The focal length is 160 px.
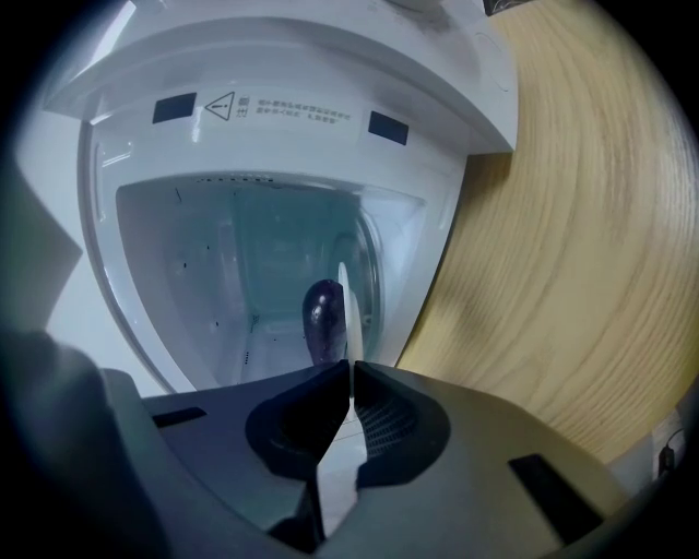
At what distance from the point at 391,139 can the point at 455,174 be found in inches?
2.17

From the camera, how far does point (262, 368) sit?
25.5cm

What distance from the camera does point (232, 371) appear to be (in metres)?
0.205

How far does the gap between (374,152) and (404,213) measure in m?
0.056

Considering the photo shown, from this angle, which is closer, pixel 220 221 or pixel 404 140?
pixel 404 140

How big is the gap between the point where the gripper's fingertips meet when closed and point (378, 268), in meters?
0.086

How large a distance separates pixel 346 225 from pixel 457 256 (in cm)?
14.7

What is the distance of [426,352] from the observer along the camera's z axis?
164 mm

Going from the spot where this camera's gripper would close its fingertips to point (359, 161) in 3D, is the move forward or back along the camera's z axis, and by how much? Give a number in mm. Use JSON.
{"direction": "back", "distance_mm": 35}

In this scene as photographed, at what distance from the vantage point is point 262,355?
279mm

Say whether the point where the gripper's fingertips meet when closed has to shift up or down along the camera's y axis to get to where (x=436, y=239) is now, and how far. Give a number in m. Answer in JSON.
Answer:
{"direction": "up", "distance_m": 0.082}

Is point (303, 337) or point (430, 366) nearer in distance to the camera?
point (430, 366)

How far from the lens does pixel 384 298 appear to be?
153 mm

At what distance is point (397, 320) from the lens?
145 millimetres

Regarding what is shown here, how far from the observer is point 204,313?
0.603 feet

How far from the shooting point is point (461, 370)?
122 mm

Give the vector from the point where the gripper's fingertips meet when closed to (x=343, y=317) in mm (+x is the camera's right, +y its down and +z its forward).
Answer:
(0, -22, 23)

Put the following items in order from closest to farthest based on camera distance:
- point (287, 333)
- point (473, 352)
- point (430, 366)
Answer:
point (473, 352) < point (430, 366) < point (287, 333)

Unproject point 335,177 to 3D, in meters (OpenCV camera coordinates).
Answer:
(-0.008, -0.049, 0.073)

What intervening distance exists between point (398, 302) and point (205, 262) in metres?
0.254

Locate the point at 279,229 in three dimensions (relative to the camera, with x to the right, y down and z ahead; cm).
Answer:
(-13.3, -8.9, 28.0)

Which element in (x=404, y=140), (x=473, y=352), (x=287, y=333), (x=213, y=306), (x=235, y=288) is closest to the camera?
(x=404, y=140)

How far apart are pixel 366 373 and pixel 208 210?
10.96 inches

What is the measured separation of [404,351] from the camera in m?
0.199

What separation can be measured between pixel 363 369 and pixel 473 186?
15.8 cm

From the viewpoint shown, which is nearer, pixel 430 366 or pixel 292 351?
pixel 430 366

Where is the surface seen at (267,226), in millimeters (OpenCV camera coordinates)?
(-152, -93, 269)
